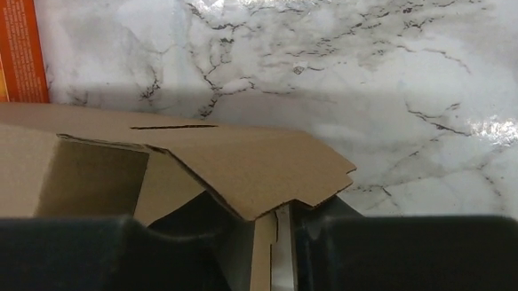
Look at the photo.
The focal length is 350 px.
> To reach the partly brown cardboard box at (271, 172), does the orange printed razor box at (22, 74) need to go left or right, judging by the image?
right
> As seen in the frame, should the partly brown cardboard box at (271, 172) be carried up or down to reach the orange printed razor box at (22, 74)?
up
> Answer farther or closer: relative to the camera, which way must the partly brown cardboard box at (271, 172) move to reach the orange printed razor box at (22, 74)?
farther
